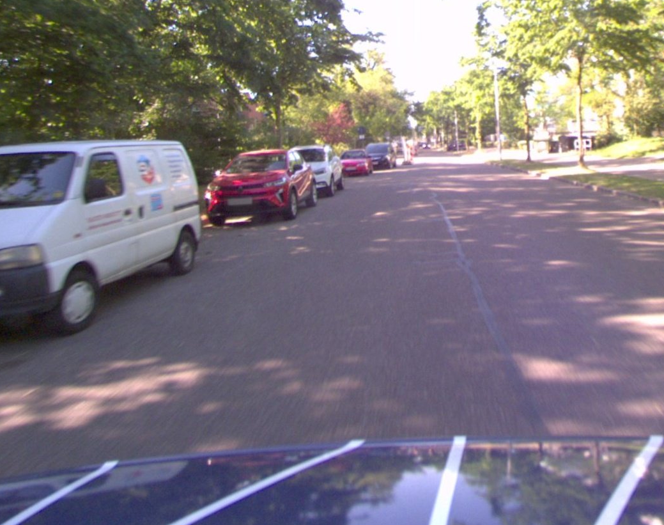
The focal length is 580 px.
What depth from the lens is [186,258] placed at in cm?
837

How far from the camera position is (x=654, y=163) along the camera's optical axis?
80.2ft

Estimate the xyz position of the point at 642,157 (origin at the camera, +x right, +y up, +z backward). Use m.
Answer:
(16.79, 5.36, -28.47)

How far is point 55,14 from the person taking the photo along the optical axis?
862cm

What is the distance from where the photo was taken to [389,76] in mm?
61360

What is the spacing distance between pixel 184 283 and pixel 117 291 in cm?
149

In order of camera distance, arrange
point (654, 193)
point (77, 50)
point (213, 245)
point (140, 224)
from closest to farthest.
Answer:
point (140, 224)
point (77, 50)
point (213, 245)
point (654, 193)

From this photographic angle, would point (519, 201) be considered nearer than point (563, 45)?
Yes

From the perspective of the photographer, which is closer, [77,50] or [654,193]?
[77,50]

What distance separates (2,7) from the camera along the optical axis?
8327 millimetres

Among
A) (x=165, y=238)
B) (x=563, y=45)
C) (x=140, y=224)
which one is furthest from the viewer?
(x=563, y=45)

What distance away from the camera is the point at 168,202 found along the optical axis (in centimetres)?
782

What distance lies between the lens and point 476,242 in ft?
30.9

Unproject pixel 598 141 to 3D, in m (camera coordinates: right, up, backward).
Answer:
(20.35, 8.92, -40.72)

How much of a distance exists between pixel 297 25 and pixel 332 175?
779 cm

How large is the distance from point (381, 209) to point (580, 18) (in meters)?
10.7

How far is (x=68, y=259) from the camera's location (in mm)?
5925

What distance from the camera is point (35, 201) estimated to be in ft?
23.2

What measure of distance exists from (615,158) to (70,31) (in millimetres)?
28705

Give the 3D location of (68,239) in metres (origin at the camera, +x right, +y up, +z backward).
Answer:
(-2.26, 0.27, -5.91)

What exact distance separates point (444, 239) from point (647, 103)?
30916 mm

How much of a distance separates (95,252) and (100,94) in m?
6.75

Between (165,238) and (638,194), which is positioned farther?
(638,194)
